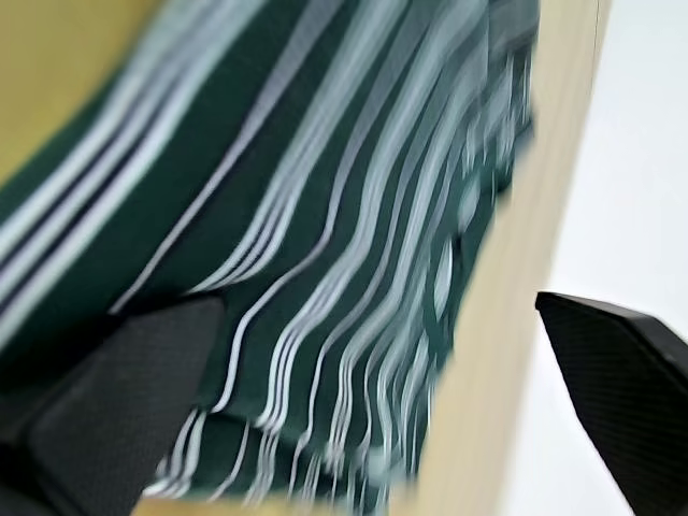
Can you estimate how far point (156, 103) is from point (357, 358) (cm)? Just the number. Answer: 13.4
Looking at this photo, what's the depth of point (30, 171) (cm)? Just the number. Answer: 6.0
What's the camera depth reading for point (286, 338) (cm)? Just the number. Answer: 12.7
I'd like to know the distance between point (269, 488) and point (147, 211). Give it in cm. Just the number. Answer: 12.0
How far from point (30, 171) is point (286, 338) (cm)? Just the number. Answer: 8.8
Estimate how far from the lens point (147, 211) is. Give it in cm. Just the number. Answer: 7.6
I want to know how far point (357, 358) is from the camera. Give it in cm. Just the number. Answer: 16.8
